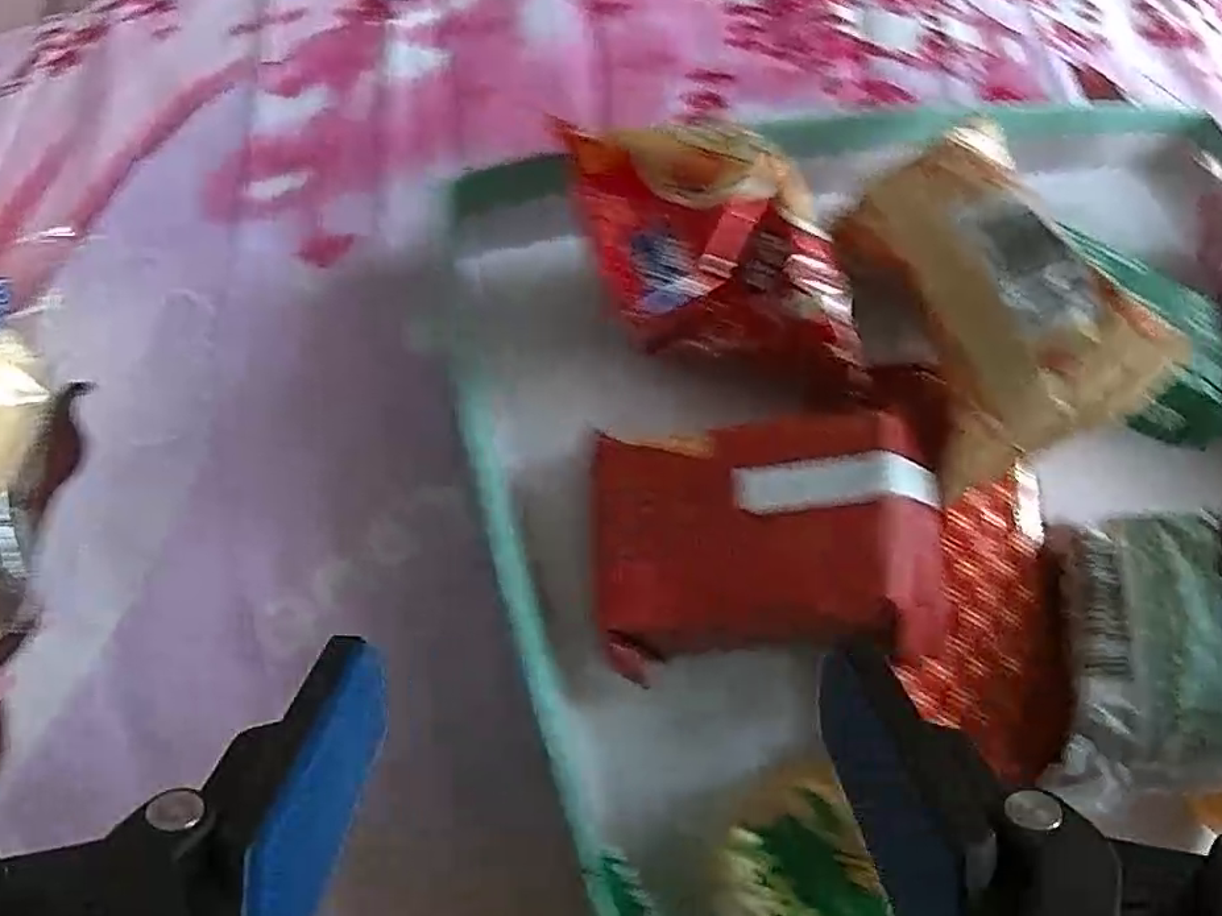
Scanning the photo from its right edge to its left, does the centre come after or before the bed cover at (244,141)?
Before
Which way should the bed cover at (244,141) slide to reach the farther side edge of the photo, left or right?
Right
